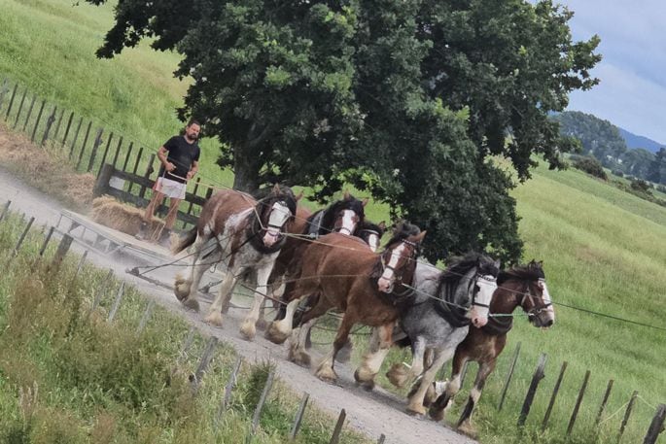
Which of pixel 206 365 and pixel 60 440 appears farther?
pixel 206 365

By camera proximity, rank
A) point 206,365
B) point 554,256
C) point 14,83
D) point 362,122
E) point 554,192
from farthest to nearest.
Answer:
point 554,192
point 554,256
point 14,83
point 362,122
point 206,365

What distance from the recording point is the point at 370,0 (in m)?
19.9

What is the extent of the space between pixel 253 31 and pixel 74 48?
22.6m

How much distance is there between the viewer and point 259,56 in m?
18.7

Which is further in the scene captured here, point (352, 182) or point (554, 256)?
point (554, 256)

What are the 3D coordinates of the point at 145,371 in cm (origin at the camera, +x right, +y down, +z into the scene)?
(-197, 157, 1007)

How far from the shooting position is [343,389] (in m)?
12.9

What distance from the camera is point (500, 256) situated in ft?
71.3

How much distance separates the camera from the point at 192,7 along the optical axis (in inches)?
816

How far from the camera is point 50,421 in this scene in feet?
27.5

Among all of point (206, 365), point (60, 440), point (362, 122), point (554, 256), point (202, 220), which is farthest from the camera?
point (554, 256)

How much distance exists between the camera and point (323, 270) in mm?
13883

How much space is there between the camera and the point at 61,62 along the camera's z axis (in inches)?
1452

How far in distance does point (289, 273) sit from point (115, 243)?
10.8 ft

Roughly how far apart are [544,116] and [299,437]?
14.0 metres

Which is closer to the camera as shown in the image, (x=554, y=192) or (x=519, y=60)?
(x=519, y=60)

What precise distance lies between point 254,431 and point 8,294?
146 inches

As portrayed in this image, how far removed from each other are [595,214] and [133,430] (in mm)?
49918

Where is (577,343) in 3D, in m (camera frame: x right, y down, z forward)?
(6.69, 3.33, 26.34)

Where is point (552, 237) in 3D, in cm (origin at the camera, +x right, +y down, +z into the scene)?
(1017, 72, 4447)

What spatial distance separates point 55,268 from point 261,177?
1177 cm

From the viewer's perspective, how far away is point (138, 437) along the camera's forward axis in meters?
8.81
